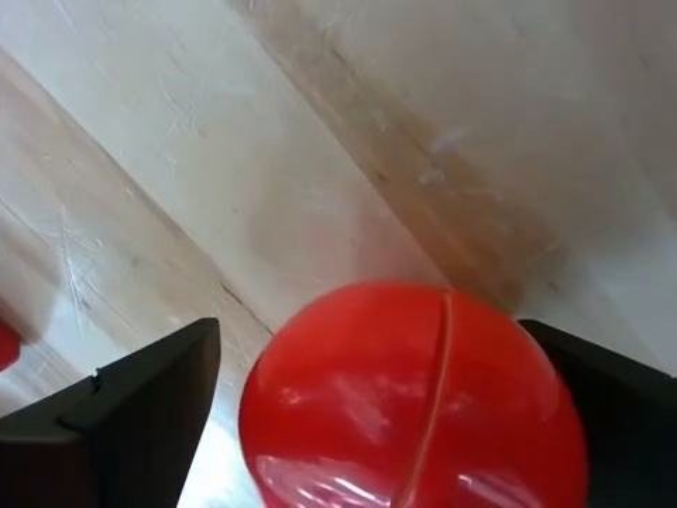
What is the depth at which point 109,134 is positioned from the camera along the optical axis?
0.372 feet

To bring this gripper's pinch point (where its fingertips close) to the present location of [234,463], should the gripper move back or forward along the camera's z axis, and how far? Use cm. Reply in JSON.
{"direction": "forward", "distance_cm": 4.9}

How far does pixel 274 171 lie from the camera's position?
0.115m

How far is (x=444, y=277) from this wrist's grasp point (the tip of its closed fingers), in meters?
0.029

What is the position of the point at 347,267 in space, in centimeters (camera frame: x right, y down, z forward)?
(0.2, 0.4, 12.5)

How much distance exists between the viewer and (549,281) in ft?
0.401

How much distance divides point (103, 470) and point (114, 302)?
0.085 m

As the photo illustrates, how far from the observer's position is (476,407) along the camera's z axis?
6.8 cm

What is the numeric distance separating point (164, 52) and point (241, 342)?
0.082m

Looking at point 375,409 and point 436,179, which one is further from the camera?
point 436,179

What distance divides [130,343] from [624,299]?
144 mm

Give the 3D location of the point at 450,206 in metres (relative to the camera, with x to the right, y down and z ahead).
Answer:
(0.028, -0.012, 0.115)

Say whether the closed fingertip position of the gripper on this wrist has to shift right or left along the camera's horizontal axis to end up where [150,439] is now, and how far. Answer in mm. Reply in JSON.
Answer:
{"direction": "left", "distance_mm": 38}

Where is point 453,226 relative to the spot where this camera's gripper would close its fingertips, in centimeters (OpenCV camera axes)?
(2.2, -2.7, 0.8)

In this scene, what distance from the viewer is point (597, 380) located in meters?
0.078

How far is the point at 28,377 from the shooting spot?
151 millimetres

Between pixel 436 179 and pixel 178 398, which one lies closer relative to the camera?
pixel 178 398

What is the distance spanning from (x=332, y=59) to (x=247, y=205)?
0.041m

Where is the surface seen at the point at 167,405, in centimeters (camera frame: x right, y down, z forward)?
(-3.0, 2.6, 7.8)

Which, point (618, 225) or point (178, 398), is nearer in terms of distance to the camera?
point (178, 398)

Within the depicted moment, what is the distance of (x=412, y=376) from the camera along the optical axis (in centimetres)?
7.0

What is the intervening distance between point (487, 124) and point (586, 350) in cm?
5.3

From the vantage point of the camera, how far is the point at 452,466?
6.6 cm

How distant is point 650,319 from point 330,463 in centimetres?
10.4

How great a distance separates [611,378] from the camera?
0.075 m
